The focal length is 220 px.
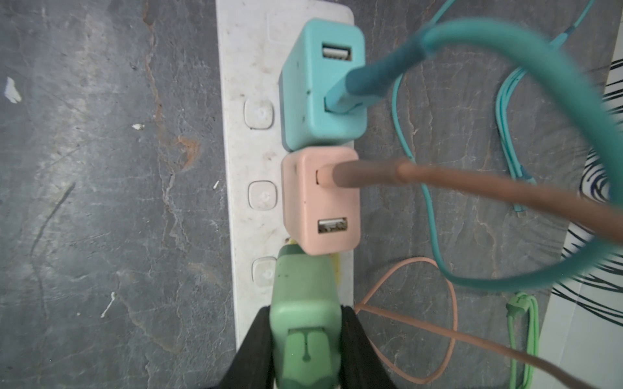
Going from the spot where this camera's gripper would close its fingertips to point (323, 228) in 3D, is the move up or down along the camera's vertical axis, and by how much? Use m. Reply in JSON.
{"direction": "up", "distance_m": 0.038}

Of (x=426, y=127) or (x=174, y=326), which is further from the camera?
(x=426, y=127)

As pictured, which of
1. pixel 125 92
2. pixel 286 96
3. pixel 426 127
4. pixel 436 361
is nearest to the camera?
pixel 286 96

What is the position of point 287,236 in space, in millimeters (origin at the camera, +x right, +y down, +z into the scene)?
(-11, 24, 129)

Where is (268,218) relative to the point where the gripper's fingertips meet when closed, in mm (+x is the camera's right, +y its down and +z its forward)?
(-22, -37, 30)

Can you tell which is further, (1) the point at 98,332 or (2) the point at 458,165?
(2) the point at 458,165

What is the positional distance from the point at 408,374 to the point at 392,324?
57mm

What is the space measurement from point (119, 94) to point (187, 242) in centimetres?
8.9

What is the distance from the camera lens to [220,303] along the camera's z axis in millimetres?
151

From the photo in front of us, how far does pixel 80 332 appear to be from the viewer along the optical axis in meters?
0.128

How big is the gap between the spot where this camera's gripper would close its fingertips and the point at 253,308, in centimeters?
4.6

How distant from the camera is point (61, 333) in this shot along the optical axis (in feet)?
0.412

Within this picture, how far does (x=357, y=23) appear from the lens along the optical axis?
0.163 m

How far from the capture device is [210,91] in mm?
137

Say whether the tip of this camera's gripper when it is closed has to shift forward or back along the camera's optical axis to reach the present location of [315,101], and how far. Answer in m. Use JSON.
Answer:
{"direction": "back", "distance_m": 0.017}

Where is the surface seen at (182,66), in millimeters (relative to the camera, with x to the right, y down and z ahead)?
(-74, -71, 132)

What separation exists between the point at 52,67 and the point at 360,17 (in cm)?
19.1

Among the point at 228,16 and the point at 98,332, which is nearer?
the point at 228,16

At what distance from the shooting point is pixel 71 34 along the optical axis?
4.52 inches

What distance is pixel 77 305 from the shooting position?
12.7 centimetres

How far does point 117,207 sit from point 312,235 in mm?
122

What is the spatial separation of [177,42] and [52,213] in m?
0.113

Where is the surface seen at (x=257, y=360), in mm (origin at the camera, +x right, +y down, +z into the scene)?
(-15, 47, 66)

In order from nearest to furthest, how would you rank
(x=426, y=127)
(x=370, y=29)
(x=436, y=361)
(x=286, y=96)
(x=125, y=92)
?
(x=286, y=96) → (x=125, y=92) → (x=370, y=29) → (x=426, y=127) → (x=436, y=361)

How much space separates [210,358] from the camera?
0.153m

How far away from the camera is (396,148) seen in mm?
184

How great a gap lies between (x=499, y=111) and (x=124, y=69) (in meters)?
0.305
